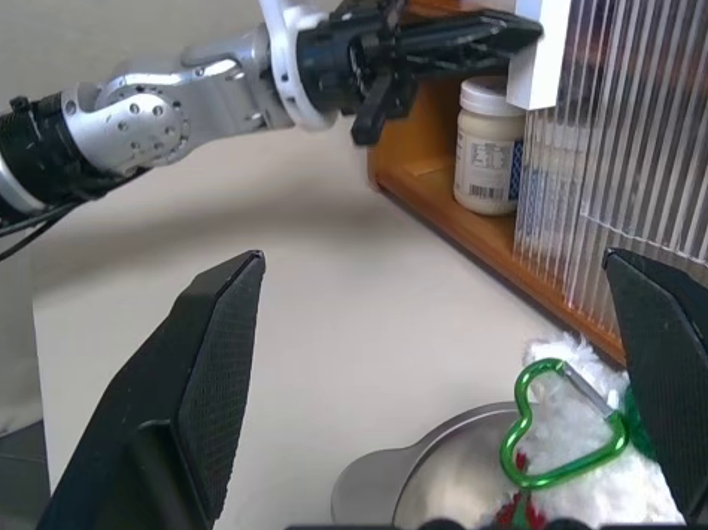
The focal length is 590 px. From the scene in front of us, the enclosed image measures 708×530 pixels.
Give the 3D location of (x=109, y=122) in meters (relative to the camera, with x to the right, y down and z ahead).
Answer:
(-0.128, -0.075, 0.315)

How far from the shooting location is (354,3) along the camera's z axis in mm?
305

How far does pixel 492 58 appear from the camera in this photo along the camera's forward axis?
288 millimetres

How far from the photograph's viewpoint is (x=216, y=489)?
81 mm

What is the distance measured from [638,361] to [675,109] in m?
0.20

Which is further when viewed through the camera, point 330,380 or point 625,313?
point 330,380

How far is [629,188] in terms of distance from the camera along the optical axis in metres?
0.28

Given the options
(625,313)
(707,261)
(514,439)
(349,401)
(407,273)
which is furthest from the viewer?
(407,273)

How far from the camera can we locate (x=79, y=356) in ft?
1.12

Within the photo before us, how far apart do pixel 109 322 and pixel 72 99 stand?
133 mm

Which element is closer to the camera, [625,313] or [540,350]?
[625,313]

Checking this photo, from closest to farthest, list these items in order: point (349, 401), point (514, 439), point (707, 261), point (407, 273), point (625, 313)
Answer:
point (625, 313) → point (514, 439) → point (707, 261) → point (349, 401) → point (407, 273)

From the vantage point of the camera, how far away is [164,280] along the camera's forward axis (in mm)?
407

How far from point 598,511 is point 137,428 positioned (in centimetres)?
16.4

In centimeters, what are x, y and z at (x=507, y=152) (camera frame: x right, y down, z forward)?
(9.8, -7.2, 37.0)

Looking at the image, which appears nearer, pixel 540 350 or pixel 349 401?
pixel 540 350

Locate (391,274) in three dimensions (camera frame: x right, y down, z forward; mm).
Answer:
(26, 6, 411)

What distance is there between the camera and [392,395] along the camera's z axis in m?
0.32

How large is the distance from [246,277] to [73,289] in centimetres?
33.9

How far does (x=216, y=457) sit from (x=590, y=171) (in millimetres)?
263

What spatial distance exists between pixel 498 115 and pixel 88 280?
0.945ft

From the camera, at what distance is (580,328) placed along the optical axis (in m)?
0.33

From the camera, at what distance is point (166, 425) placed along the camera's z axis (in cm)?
7.0
